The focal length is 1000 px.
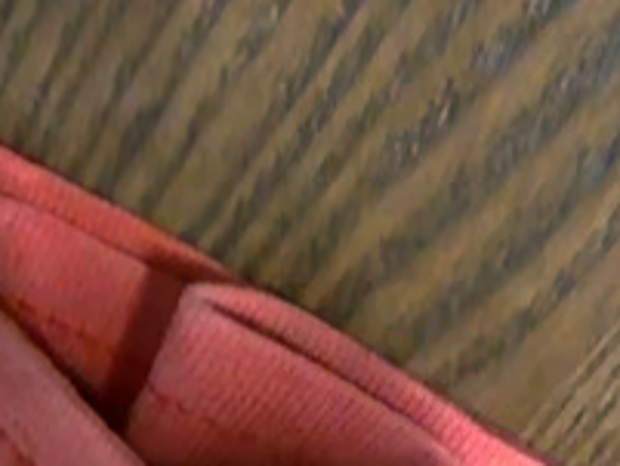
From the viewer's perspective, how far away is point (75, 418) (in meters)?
0.096

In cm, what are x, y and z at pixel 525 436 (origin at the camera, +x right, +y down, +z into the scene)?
(2.0, 1.9, 8.9)

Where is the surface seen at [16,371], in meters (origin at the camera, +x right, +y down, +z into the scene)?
(-0.027, 0.013, 0.097)

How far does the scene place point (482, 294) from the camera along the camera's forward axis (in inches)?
3.40

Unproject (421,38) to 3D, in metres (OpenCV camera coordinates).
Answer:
(0.009, -0.016, 0.082)

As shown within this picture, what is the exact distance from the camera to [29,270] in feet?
0.315

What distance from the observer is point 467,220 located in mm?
85

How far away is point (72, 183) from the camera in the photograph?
0.093 m

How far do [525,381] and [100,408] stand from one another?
41mm

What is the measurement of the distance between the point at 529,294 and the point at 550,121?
0.049 ft

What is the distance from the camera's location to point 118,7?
0.089 m

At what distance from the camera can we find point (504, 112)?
3.22 inches

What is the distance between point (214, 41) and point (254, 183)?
1.2 centimetres

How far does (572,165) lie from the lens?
0.266ft

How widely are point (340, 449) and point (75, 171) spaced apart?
34 millimetres

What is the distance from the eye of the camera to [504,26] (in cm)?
8.0
